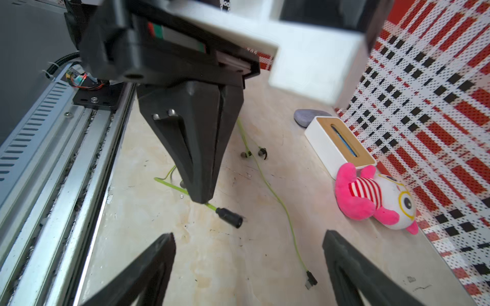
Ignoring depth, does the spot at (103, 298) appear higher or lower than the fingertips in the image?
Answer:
In the image, the spot at (103, 298) appears lower than the fingertips.
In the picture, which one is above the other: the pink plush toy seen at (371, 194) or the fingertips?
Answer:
In the picture, the pink plush toy seen at (371, 194) is above the fingertips.
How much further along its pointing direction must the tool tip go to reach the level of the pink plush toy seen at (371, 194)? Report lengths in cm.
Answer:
Measured along the approach axis, the fingertips are short of the pink plush toy seen at (371, 194) by 23.1 cm.
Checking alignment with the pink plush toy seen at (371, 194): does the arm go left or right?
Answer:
With respect to the fingers, the pink plush toy seen at (371, 194) is located on the right.
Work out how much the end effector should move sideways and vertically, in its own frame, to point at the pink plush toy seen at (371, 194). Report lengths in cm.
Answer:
The alignment correction needed for the pink plush toy seen at (371, 194) in the gripper's own frame is 26.7 cm right and 15.7 cm down.
